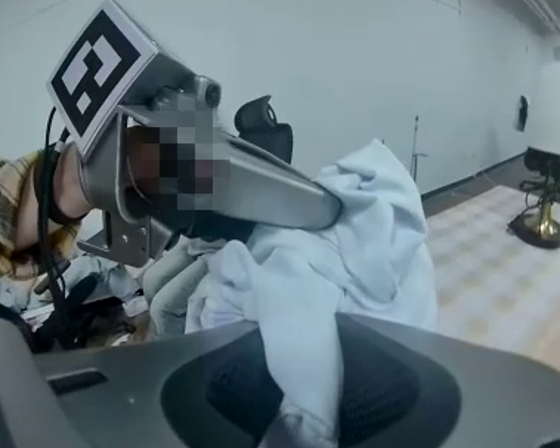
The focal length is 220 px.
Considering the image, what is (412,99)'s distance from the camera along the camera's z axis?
4.944ft

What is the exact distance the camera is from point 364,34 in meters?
1.202

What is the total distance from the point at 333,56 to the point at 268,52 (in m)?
0.458

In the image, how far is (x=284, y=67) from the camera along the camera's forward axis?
1204 mm

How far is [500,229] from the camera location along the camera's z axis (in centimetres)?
37.2

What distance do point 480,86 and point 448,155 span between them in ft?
3.452

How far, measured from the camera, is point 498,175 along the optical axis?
2113 mm

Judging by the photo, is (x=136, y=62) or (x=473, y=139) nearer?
(x=136, y=62)

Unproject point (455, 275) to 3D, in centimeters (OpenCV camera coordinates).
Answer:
(30.6, 10.2, 32.0)

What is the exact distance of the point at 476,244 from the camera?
0.364 metres

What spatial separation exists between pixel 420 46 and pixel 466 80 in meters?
0.817

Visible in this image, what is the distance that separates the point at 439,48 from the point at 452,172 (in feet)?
4.404

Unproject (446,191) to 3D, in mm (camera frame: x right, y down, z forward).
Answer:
(1873, -332, 2058)

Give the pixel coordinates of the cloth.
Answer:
(350, 234)

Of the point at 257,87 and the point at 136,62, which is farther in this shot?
the point at 257,87

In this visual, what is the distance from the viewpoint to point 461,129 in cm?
178.1

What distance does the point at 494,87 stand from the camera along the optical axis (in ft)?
5.568

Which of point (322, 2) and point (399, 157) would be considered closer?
point (322, 2)
